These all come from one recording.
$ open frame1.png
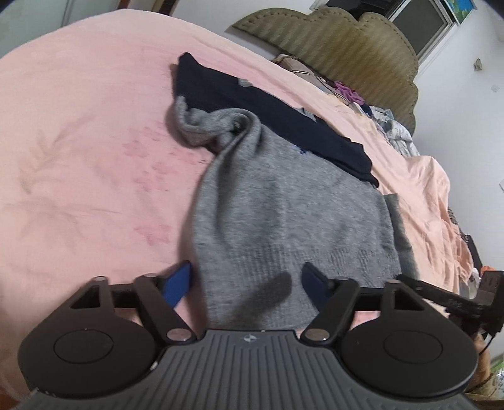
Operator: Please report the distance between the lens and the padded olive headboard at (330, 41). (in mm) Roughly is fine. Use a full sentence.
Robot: From the lens, the padded olive headboard at (330, 41) is about 1316 mm away.
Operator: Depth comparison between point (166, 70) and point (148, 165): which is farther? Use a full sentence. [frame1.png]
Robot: Of the two, point (166, 70) and point (148, 165), the farther is point (166, 70).
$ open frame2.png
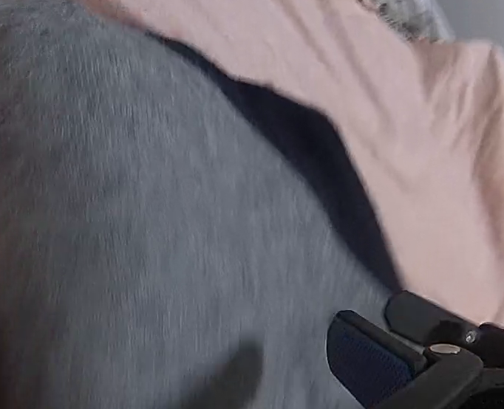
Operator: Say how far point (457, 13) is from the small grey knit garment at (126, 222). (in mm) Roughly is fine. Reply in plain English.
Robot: Straight-line distance, point (457, 13) to the small grey knit garment at (126, 222): 2513 mm.
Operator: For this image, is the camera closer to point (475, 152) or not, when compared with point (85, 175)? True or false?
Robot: False
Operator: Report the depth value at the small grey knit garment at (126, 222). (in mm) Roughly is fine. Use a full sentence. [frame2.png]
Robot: The camera depth at the small grey knit garment at (126, 222) is 126 mm.
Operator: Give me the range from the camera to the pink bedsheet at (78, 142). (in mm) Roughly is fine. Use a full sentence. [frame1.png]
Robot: The z-distance from the camera to the pink bedsheet at (78, 142) is 150 mm.
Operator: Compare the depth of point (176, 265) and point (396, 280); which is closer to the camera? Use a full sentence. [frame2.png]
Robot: Out of point (176, 265) and point (396, 280), closest to the camera is point (176, 265).
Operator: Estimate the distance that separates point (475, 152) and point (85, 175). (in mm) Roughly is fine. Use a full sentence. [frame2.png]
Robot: The 3D distance between point (475, 152) and point (85, 175) comes to 736 mm.
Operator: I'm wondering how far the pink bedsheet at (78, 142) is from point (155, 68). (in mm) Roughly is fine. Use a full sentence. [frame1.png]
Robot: The vector from point (155, 68) to the pink bedsheet at (78, 142) has a length of 212 mm.
